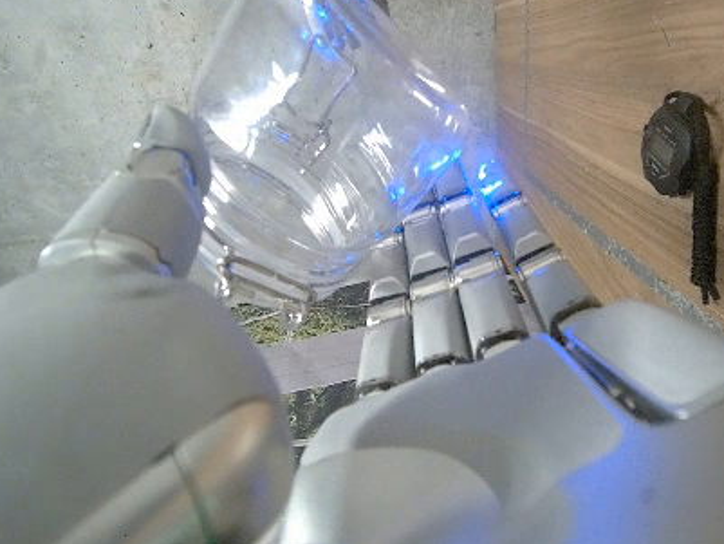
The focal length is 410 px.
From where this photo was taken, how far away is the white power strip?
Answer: White power strip not visible.
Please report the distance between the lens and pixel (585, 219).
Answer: About 48.7 cm.
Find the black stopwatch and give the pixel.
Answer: (677, 152)
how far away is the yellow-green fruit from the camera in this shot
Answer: Not in the image.
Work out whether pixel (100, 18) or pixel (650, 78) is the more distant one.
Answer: Pixel (100, 18).
